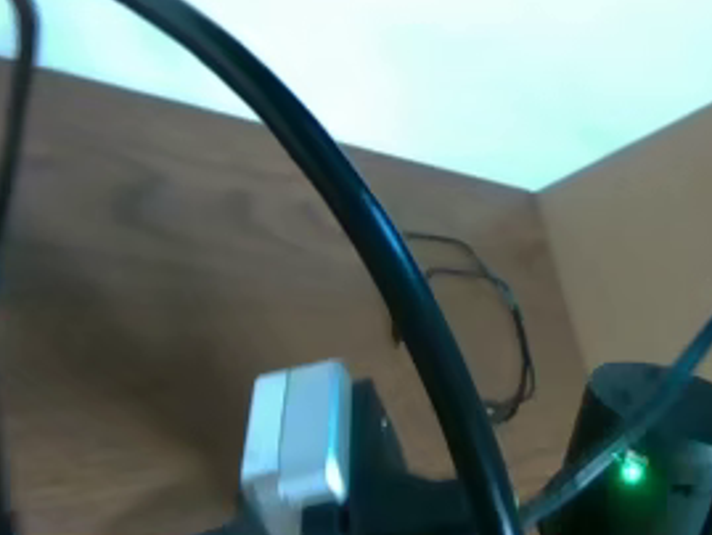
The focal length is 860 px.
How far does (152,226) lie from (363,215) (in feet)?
1.703

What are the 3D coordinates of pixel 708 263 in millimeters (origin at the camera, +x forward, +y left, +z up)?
(882, -379, 6)

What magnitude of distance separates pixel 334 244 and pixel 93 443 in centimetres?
27.7

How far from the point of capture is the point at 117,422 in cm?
53.0

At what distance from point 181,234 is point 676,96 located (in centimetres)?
53.4

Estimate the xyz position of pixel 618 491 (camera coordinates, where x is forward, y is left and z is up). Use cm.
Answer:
(23.9, -7.6, -6.5)

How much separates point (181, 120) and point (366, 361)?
0.743 feet

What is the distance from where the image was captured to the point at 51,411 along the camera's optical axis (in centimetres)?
50.6

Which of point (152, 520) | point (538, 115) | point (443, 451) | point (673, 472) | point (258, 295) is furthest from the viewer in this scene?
point (538, 115)

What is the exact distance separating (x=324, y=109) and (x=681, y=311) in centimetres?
44.8

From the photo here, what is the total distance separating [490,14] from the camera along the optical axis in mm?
649

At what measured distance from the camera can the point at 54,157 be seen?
575mm

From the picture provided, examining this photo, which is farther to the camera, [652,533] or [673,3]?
[673,3]

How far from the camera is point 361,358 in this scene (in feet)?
2.292

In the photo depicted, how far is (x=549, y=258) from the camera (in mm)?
998

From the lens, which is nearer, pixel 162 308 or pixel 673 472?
pixel 673 472

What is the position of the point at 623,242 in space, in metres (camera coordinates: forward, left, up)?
(0.951, -0.304, 0.030)

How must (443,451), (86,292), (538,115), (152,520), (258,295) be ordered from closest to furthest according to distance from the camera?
1. (152,520)
2. (86,292)
3. (258,295)
4. (443,451)
5. (538,115)

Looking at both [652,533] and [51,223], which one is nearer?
[652,533]

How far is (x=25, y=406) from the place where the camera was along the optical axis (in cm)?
49.6

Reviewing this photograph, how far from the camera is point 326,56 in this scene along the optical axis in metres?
0.660

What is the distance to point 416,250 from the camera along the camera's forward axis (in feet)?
2.654

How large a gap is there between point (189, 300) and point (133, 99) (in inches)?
5.78
